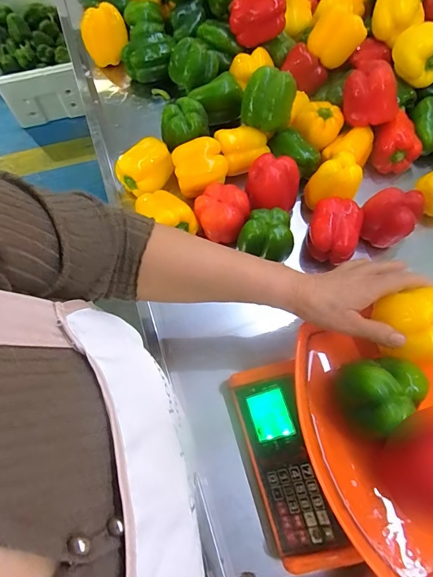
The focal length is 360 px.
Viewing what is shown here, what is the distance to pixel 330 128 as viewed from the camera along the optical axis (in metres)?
0.612

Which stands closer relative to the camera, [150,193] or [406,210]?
[406,210]

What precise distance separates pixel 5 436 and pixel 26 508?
0.100 ft

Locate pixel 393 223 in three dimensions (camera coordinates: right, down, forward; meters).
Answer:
(0.267, -0.098, 0.547)

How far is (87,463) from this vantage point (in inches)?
7.03

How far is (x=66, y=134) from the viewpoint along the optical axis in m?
1.738

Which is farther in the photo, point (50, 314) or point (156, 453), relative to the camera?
point (156, 453)

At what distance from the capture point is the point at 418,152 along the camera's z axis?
0.615m

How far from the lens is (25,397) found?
162mm

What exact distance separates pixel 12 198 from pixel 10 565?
18.5 cm

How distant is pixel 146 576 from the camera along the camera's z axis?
0.587 ft

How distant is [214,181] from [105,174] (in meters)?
0.193

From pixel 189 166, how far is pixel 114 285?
0.952 ft

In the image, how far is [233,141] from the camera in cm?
58.9

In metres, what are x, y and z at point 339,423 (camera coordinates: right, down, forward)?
(0.140, 0.154, 0.414)

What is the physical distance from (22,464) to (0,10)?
2046 millimetres

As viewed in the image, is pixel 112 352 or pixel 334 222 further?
pixel 334 222

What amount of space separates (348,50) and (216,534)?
2.557 feet

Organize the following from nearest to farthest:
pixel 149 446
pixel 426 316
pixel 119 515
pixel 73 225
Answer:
pixel 119 515, pixel 149 446, pixel 73 225, pixel 426 316

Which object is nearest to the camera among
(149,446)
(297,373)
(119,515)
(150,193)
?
(119,515)

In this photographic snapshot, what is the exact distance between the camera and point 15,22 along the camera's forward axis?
4.951 feet

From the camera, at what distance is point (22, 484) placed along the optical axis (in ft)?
0.491

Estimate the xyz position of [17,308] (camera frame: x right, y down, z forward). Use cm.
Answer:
(-9.9, 1.0, 17.9)
